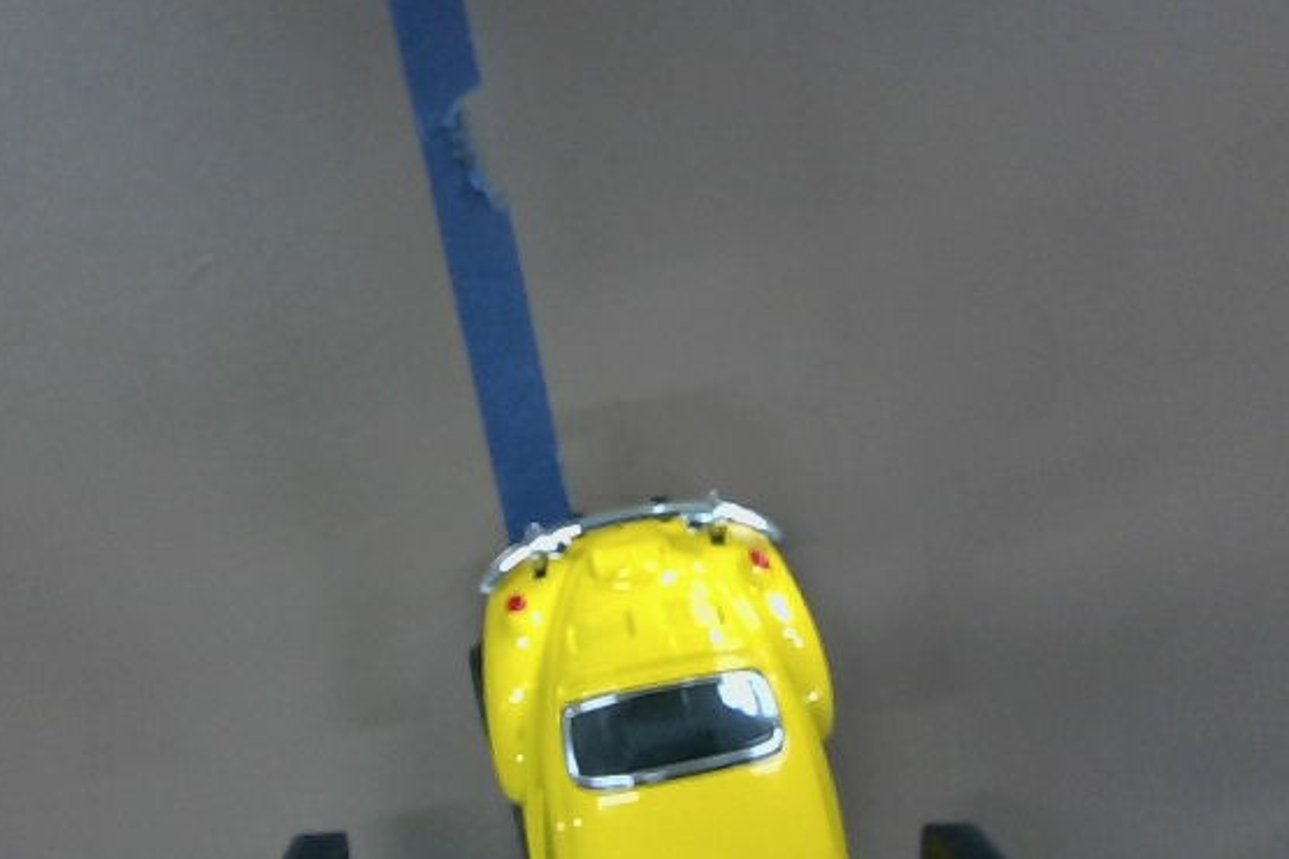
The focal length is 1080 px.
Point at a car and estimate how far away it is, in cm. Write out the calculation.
Position in the image: (651, 672)
Opposite edges: (510, 800), (825, 758)
Apparent size = √((825 - 510)² + (800 - 758)²) = 318 px
True size ≈ 4.2 cm
Distance = focal length × true size / apparent size = 1080 × 4.2 / 318 = 14.3 cm
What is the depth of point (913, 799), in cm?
17.0
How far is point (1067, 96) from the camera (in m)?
0.150
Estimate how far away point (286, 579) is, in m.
0.161
